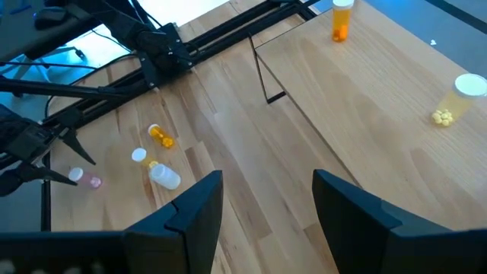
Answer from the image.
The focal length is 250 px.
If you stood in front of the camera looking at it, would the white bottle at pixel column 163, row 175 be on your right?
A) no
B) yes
B) yes
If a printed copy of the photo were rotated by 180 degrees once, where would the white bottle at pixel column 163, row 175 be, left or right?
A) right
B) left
A) right
